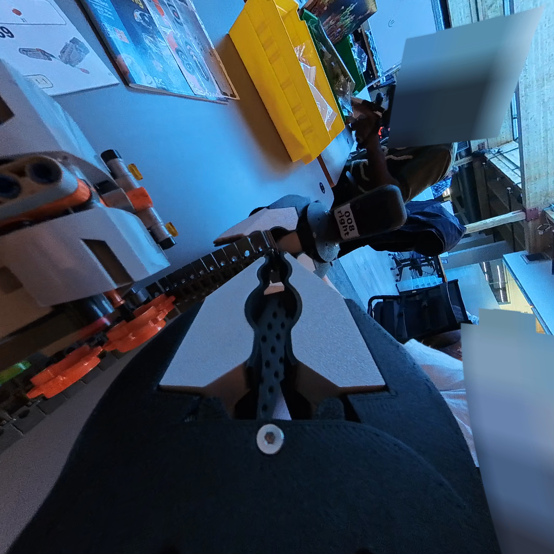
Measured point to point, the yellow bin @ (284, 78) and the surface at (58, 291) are 56 centimeters apart.
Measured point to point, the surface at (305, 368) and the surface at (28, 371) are 19 centimeters apart.
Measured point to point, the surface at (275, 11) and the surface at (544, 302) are 664 centimeters apart.
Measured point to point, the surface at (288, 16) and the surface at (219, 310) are 76 centimeters apart.
